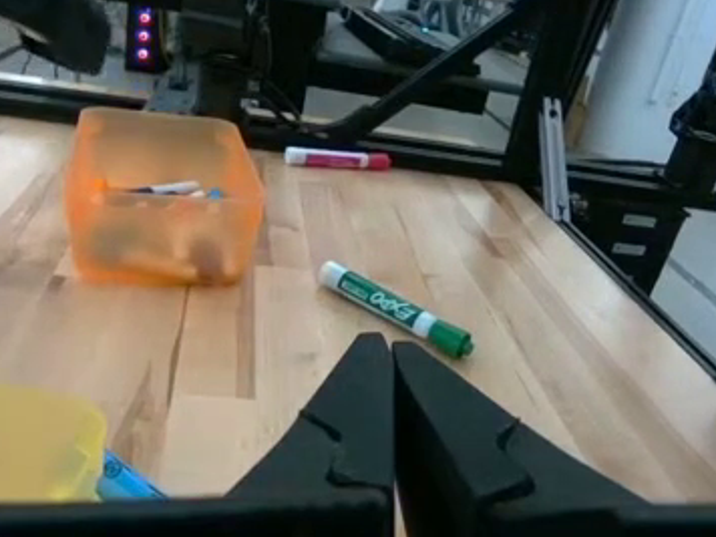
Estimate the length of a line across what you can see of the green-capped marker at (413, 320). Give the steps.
Actual size ≈ 12.1 cm
Edge pixels: (320, 270), (471, 351)
Size in pixels = √((471 - 320)² + (351 - 270)²) = 171 px
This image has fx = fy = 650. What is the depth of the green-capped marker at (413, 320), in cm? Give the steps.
Distance from the camera = focal length × actual size / size in pixels = 650 × 12.1 / 171 = 46.0 cm
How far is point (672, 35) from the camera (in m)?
3.28
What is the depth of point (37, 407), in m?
0.24
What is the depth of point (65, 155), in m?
0.61
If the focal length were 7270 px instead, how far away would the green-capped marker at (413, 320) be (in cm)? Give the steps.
Distance from the camera = focal length × actual size / size in pixels = 7270 × 12.1 / 171 = 514.4 cm
